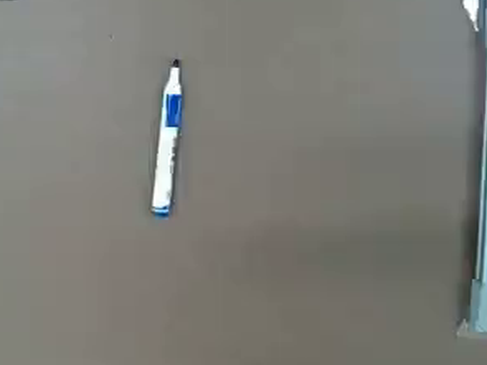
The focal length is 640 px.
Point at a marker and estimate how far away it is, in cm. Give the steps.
Location: (170, 98)
Endpoints: (160, 217), (177, 59)
Apparent size = √((177 − 160)² + (217 − 59)²) = 159 px
True size ≈ 13.8 cm
Distance from the camera = focal length × true size / apparent size = 640 × 13.8 / 159 = 55.5 cm
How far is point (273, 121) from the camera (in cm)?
56.2
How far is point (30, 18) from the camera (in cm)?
55.9
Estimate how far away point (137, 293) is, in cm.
58.8
